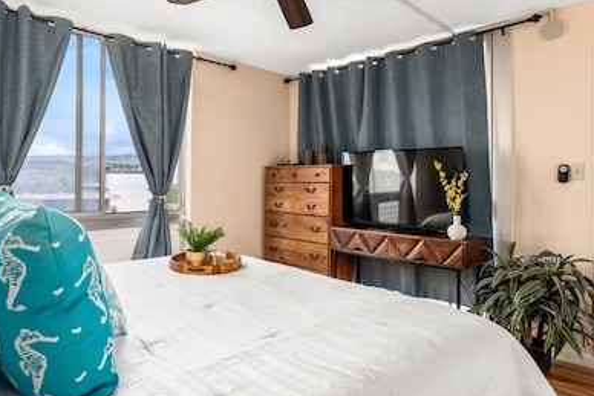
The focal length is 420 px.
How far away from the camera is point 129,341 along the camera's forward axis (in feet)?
4.20

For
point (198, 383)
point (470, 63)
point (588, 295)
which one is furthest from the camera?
point (470, 63)

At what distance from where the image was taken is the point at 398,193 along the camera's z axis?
3820mm

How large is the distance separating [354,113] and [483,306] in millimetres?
2210

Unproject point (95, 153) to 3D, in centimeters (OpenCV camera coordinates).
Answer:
(-178, -40, 363)

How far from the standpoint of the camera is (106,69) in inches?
144

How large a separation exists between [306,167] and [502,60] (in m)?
1.94

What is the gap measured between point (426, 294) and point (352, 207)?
1026mm

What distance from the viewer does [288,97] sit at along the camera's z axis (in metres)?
4.98

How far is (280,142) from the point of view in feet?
16.1

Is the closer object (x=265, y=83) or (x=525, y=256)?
(x=525, y=256)

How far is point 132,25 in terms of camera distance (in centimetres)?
334

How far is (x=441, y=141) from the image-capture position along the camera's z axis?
374cm

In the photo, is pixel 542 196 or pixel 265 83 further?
pixel 265 83

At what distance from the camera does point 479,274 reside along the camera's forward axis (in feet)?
11.4

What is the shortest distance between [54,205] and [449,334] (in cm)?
320

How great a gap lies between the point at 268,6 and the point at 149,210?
2030 mm

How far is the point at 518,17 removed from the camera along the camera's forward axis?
3.26 m

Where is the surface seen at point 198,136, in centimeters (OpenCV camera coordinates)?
(-99, -62, 414)

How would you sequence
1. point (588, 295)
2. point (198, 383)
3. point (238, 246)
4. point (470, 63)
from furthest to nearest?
point (238, 246) → point (470, 63) → point (588, 295) → point (198, 383)

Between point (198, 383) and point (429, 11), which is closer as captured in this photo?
point (198, 383)

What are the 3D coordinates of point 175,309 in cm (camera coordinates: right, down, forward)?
(-46, 41, 158)

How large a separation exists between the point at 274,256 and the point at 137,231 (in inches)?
59.1
